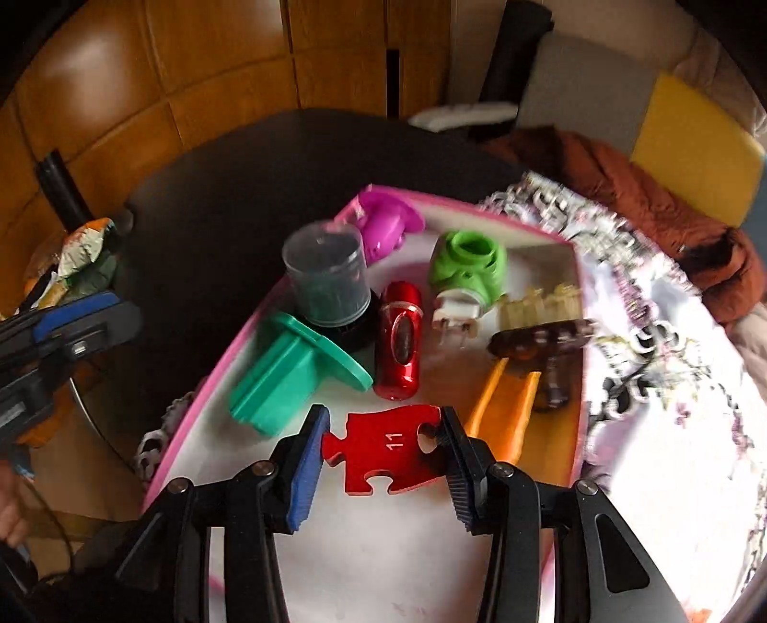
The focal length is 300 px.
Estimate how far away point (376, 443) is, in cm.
10.8
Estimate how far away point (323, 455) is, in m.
0.10
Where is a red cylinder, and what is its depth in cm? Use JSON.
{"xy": [400, 317], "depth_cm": 16.4}
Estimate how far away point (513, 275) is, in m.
0.21
